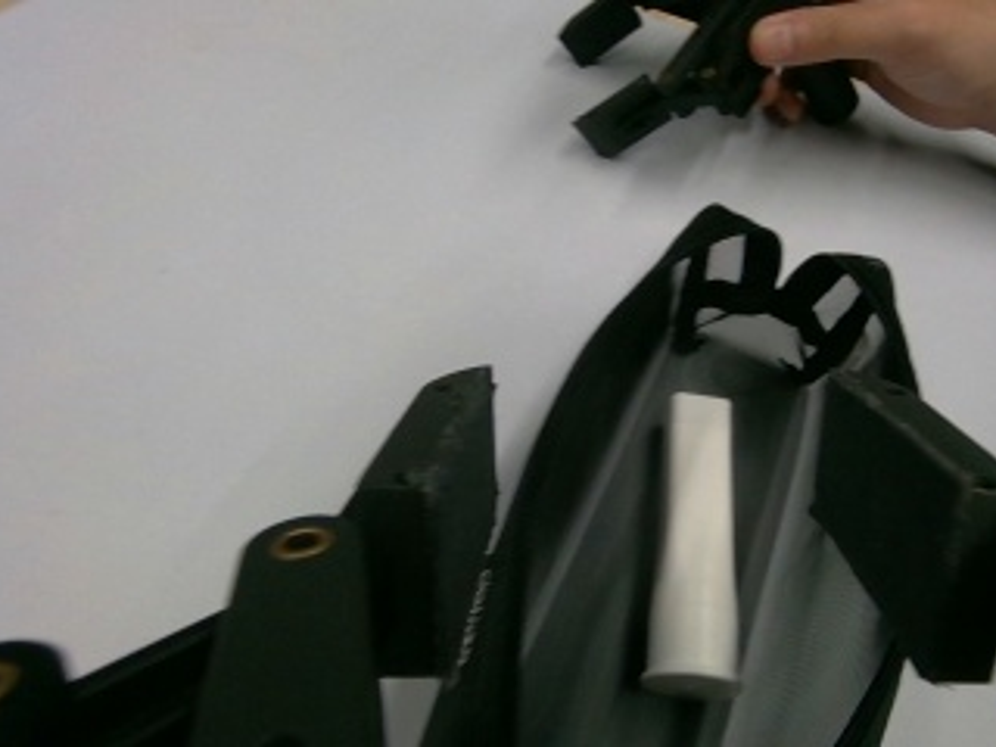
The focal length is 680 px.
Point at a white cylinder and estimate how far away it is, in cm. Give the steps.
Position in the image: (695, 540)
Opposite edges: (687, 697), (717, 399)
Span in the image = √((717 - 687)² + (697 - 399)²) = 300 px
Real span ≈ 8.9 cm
Depth = focal length × real span / span in the image = 680 × 8.9 / 300 = 20.2 cm
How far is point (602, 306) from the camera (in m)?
0.267
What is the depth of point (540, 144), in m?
0.321
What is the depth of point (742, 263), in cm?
23.0
